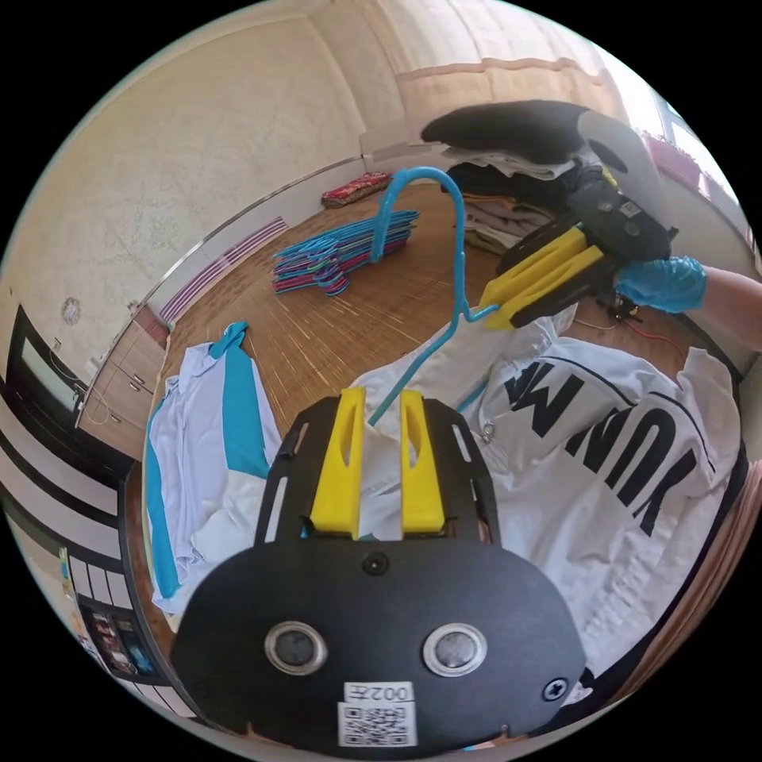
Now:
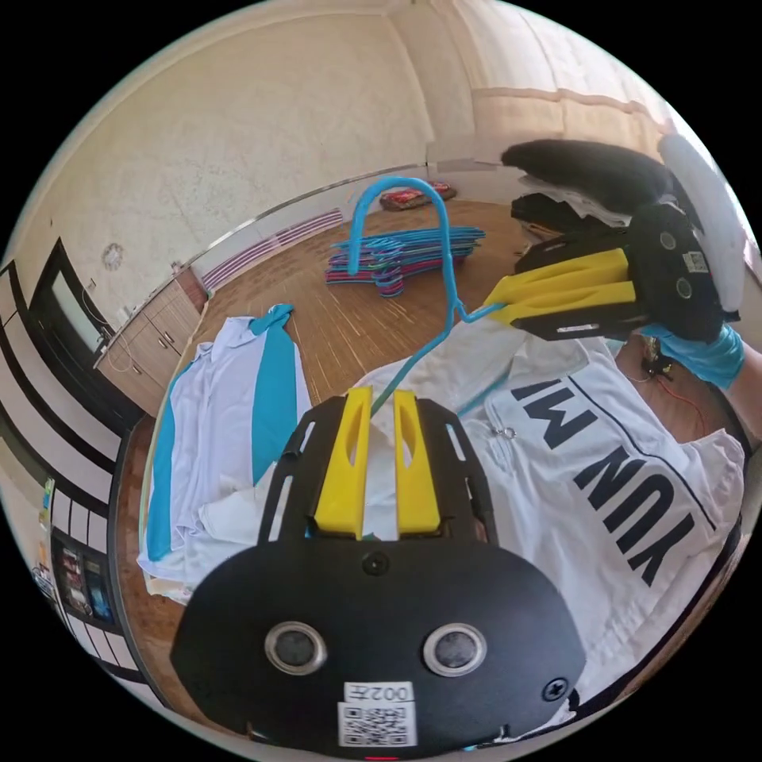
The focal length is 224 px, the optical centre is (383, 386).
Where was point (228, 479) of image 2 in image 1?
[210, 502]
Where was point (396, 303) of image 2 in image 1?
[341, 300]
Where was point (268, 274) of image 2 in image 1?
[222, 295]
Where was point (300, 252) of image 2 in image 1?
[249, 267]
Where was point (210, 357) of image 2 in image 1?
[178, 390]
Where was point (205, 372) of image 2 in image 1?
[177, 405]
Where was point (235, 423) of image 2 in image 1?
[210, 449]
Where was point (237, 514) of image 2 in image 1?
[224, 535]
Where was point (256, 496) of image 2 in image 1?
[236, 513]
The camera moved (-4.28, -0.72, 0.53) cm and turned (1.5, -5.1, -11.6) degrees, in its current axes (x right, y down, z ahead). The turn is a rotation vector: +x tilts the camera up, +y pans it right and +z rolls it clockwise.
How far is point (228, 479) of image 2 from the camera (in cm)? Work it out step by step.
Same point in image 1: (210, 502)
Lens distortion: too large to triangulate
Depth by eye ≈ 25.9 cm
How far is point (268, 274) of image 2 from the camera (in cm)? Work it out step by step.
Same point in image 1: (222, 295)
Lens distortion: too large to triangulate
Depth by eye ≈ 112.7 cm
